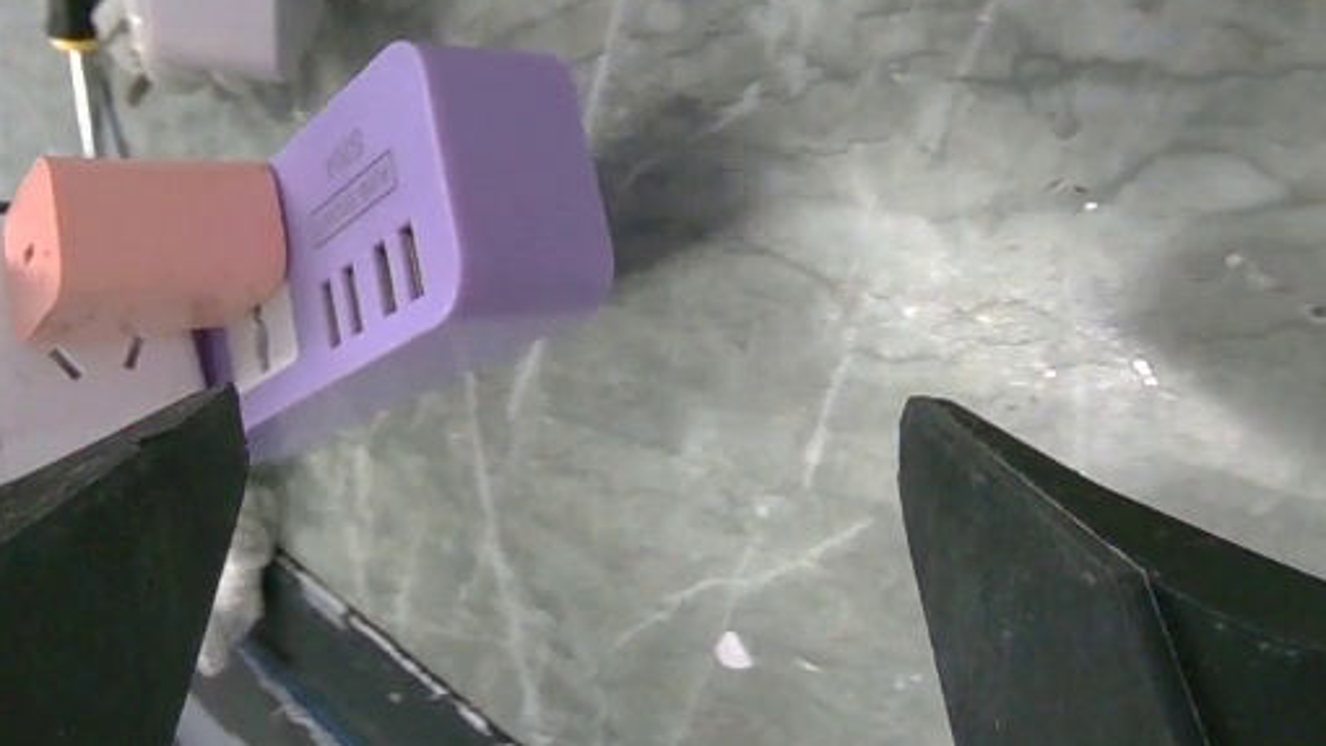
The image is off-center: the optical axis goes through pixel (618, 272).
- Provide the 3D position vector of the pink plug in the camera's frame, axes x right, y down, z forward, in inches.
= (-3.4, -0.2, 8.1)
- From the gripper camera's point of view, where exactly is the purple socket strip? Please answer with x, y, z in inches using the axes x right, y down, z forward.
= (-1.0, -0.2, 7.0)
